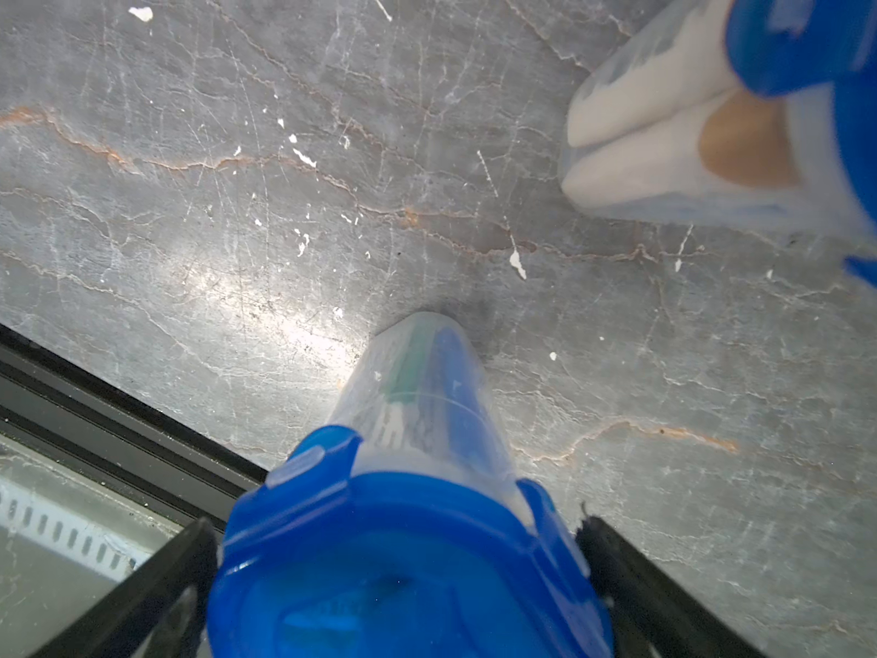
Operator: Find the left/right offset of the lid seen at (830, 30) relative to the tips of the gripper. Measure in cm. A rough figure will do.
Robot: right by 6 centimeters
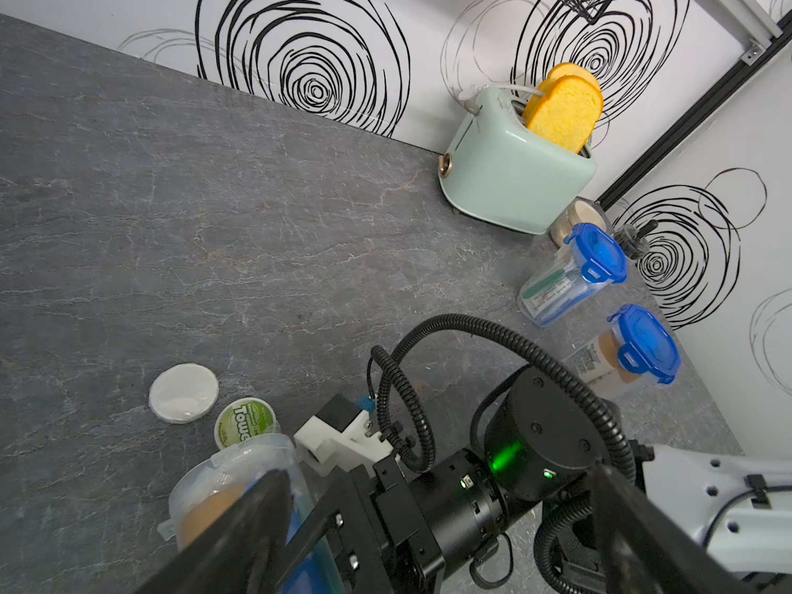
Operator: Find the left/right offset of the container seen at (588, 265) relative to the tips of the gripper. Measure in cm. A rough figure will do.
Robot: right by 19 centimeters
